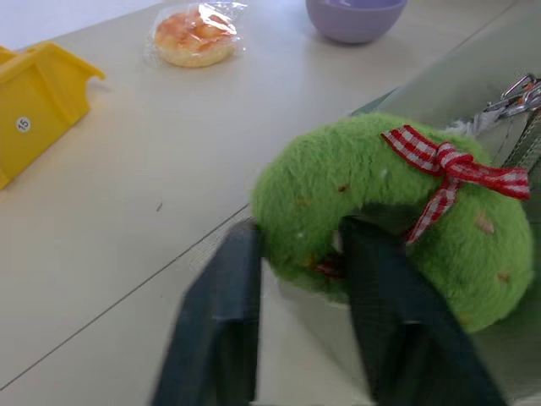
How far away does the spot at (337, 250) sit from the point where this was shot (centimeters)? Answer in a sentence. The spot at (337, 250) appears at a camera distance of 9.5 cm.
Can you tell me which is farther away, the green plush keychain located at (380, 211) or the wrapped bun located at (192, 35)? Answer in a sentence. Of the green plush keychain located at (380, 211) and the wrapped bun located at (192, 35), the more distant from the viewpoint is the wrapped bun.
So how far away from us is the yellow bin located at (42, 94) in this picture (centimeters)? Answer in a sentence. Seen from the camera, the yellow bin located at (42, 94) lies at a depth of 28.5 cm.
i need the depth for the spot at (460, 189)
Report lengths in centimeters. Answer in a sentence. The spot at (460, 189) is at a depth of 8.1 cm.
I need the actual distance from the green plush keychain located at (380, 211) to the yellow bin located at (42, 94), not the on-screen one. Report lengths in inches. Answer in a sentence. The segment joining the green plush keychain located at (380, 211) and the yellow bin located at (42, 94) has a length of 12.4 in.
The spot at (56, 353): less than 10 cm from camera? no
